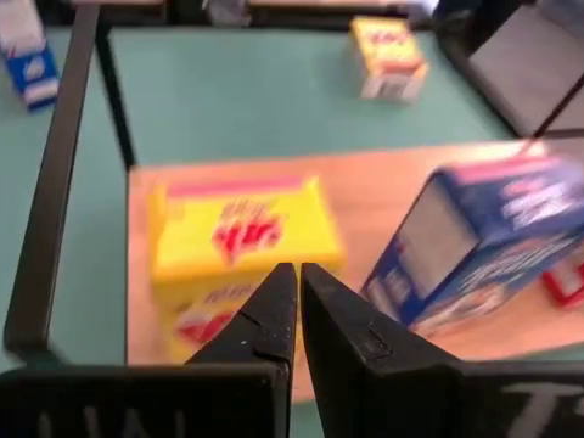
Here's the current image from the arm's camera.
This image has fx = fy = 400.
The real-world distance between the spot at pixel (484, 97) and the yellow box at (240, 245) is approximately 497 millimeters.
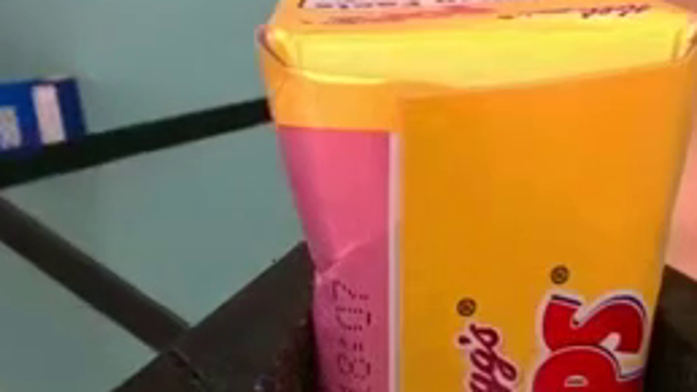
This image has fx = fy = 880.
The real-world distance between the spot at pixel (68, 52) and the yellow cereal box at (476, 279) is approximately 410 millimeters.
